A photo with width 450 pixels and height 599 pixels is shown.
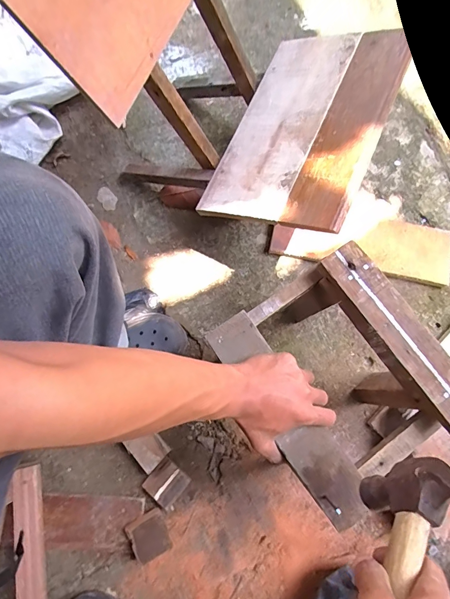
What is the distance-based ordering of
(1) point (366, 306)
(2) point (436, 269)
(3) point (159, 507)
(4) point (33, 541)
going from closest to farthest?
(1) point (366, 306) < (4) point (33, 541) < (3) point (159, 507) < (2) point (436, 269)

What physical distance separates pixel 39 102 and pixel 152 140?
0.231m

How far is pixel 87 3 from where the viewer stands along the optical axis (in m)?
0.392

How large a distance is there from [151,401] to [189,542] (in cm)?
49.5

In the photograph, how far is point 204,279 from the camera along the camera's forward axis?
2.346 feet

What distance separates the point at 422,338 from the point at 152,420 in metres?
0.364

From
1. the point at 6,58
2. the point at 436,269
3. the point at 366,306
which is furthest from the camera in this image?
the point at 6,58

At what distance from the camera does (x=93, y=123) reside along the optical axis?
0.789 metres

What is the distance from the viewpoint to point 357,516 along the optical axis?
1.364ft

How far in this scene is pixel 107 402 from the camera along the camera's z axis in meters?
0.221

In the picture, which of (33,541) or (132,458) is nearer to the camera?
(33,541)

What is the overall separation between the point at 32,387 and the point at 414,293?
712 millimetres

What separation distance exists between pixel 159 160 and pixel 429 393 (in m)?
0.639

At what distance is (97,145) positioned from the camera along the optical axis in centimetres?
78.7

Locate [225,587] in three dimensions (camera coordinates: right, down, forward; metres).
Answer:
(0.001, 0.480, 0.617)

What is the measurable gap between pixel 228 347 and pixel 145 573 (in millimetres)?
440

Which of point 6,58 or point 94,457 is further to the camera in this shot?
point 6,58

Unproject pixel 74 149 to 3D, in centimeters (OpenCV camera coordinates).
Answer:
(-31.5, -31.3, 77.2)

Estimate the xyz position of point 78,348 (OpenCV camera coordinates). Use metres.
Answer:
(-0.099, 0.033, 0.250)

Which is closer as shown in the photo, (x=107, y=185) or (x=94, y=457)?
(x=94, y=457)

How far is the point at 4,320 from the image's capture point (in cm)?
24.8

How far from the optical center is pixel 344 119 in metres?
0.522

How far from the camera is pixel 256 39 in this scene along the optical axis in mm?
838
